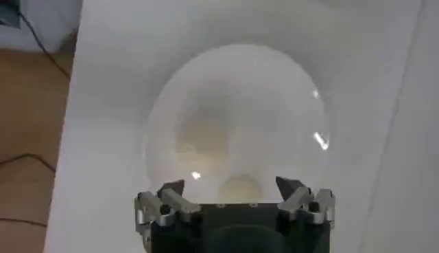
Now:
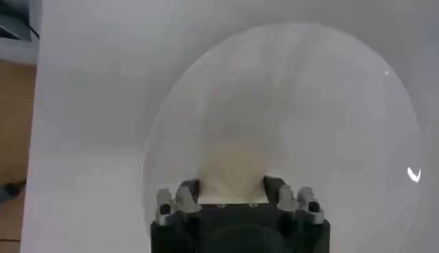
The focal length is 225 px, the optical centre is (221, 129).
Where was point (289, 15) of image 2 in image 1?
[246, 38]
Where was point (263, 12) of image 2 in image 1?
[228, 35]
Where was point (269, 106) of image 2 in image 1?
[229, 97]
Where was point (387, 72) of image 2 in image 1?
[304, 80]
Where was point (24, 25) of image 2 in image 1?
[14, 12]
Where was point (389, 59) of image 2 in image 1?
[310, 71]
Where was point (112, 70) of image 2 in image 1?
[125, 66]
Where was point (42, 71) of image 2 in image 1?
[77, 64]
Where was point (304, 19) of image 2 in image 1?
[255, 41]
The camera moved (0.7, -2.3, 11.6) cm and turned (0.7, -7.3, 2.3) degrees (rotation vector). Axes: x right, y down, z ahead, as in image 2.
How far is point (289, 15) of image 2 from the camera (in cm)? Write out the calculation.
Match in image 1: (246, 38)
Lens distortion: small
Without the rotation = (246, 38) rotated by (-0.7, 7.3, -2.3) degrees = (272, 38)
Parallax in y = 38 - 15 = 23 px
Pixels from centre = 38 - 129 = -91 px
Depth = (focal length · move down - pixels from centre · move ahead) / parallax = (225 · (-2.3) - (-91) · 11.6) / 23 = (-517.5 - (-1055.6)) / 23 = 538.1 / 23 = 23.4 cm
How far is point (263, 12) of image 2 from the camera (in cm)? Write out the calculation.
Match in image 1: (228, 35)
Lens distortion: small
Without the rotation = (228, 35) rotated by (-0.7, 7.3, -2.3) degrees = (253, 36)
Parallax in y = 36 - 12 = 24 px
Pixels from centre = 36 - 129 = -93 px
Depth = (focal length · move down - pixels from centre · move ahead) / parallax = (225 · (-2.3) - (-93) · 11.6) / 24 = (-517.5 - (-1078.8)) / 24 = 561.3 / 24 = 23.4 cm
